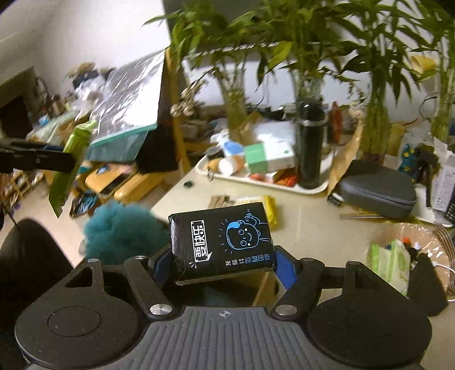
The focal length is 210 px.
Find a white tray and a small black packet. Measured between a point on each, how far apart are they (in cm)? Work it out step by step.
White tray: at (241, 176), depth ≈ 65.9 cm
Small black packet: at (217, 243), depth ≈ 12.0 cm
Gap in the image plane ≈ 10.9 cm
Depth gap = 65.9 - 12.0 = 53.9 cm
Straight-line distance = √(gap in the image plane² + depth gap²) = √(10.9² + 53.9²) = 55.0 cm
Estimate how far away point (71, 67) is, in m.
1.690
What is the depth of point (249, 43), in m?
0.519
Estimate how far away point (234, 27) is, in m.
0.446
